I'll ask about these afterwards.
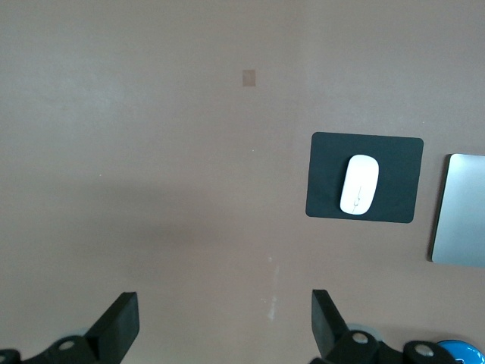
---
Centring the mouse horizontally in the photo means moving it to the left.
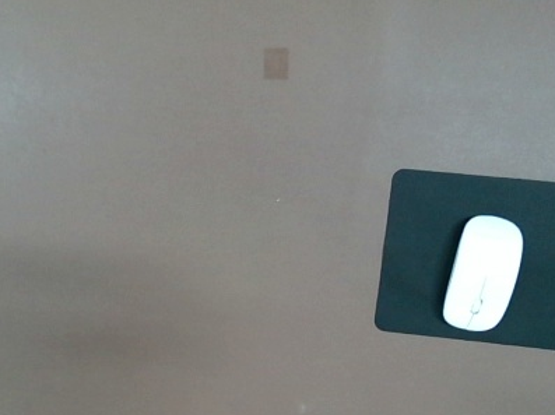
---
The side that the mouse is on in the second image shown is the right.
